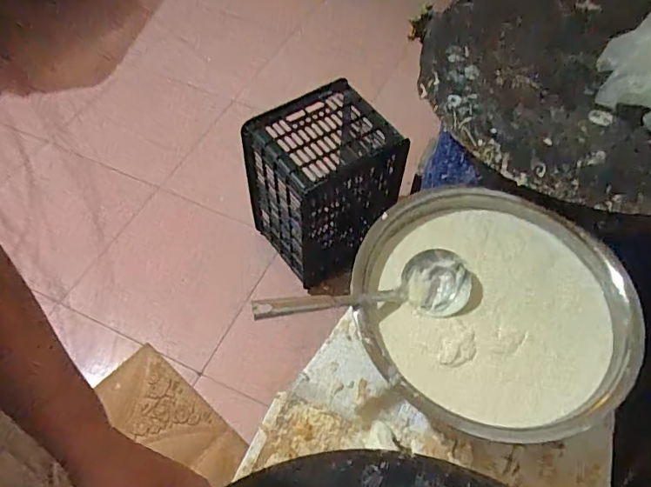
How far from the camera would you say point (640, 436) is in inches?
36.90

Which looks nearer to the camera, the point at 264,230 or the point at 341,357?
the point at 341,357

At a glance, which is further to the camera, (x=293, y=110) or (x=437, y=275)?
(x=293, y=110)

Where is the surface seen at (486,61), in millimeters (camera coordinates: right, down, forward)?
(359, -407, 1132)

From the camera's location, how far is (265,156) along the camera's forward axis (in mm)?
1262

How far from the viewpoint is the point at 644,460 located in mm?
909

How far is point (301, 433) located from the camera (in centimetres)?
78.1

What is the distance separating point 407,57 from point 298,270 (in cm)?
70.5

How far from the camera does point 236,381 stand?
1.420 m

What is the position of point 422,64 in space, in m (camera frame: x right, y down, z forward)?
(0.195, -0.359, 1.018)

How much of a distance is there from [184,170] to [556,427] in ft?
4.365

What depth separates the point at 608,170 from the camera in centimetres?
80.0

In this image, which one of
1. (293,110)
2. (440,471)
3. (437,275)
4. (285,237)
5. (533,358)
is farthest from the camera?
(285,237)

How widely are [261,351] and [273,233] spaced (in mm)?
355

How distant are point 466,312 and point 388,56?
0.730 meters

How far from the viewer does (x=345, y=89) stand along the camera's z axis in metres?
1.370

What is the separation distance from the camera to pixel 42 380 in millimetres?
361

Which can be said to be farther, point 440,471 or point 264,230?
point 264,230

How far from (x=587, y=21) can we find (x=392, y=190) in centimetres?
60.5

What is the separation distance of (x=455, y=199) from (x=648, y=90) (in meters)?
0.323

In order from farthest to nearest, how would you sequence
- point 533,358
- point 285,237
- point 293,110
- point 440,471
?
1. point 285,237
2. point 293,110
3. point 533,358
4. point 440,471

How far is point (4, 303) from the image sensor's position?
369 mm

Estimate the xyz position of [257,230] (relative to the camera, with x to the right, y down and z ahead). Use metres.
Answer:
(-0.220, -0.043, 1.631)
